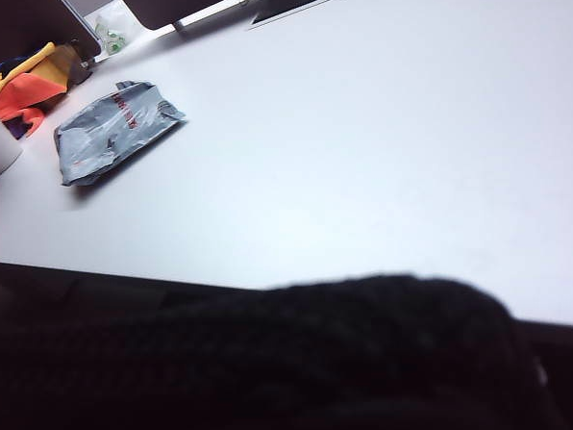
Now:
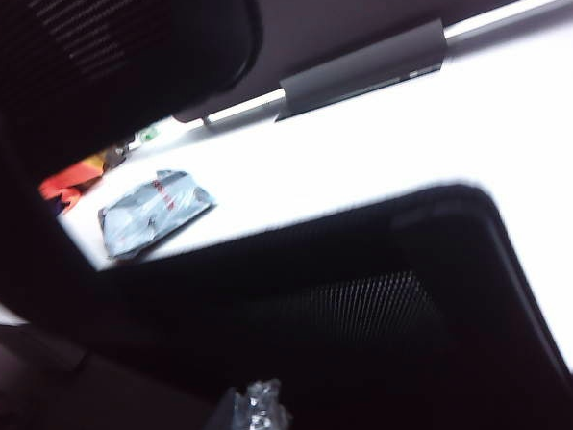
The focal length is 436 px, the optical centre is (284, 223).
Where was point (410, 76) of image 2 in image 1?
out of view
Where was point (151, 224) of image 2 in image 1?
[111, 145]
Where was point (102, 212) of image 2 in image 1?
[57, 131]
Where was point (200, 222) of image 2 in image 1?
[167, 143]
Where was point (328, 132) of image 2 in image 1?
[309, 35]
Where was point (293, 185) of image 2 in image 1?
[268, 96]
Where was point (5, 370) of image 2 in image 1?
out of view
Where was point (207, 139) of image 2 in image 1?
[178, 47]
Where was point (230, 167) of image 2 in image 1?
[200, 79]
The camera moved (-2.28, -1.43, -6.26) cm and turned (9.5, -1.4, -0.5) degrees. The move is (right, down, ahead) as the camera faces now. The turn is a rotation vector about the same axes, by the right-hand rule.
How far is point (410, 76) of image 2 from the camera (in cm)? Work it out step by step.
In image 1: out of view, so can't triangulate
Depth ≈ 83.9 cm
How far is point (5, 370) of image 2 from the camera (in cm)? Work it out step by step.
In image 1: out of view, so can't triangulate
Depth ≈ 261.4 cm
